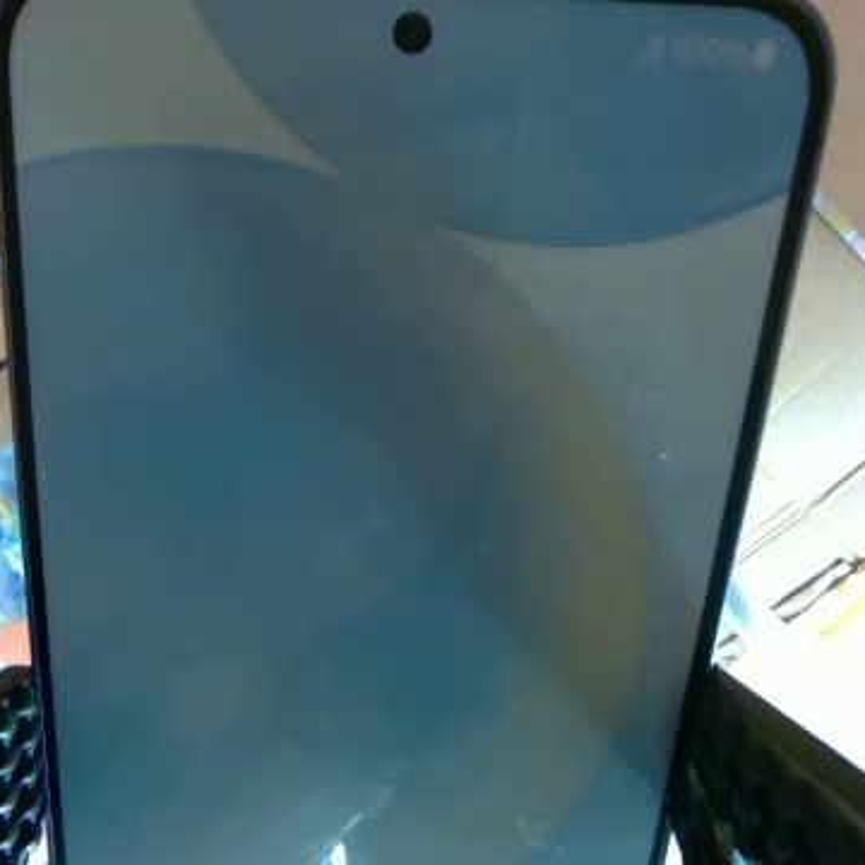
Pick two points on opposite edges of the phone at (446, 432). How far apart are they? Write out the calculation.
Actual size ~ 7.3 cm
Opposite edges: (15, 432), (758, 432)
Apparent size = 758 - 15 = 743 px
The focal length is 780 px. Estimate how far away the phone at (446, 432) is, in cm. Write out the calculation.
Depth = focal length * actual size / apparent size = 780 * 7.3 / 743 = 7.7 cm
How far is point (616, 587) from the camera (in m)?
0.081
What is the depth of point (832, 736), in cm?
98.0
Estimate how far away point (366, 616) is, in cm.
8.4
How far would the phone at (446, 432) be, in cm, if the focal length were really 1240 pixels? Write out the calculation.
Depth = focal length * actual size / apparent size = 1240 * 7.3 / 743 = 12.2 cm
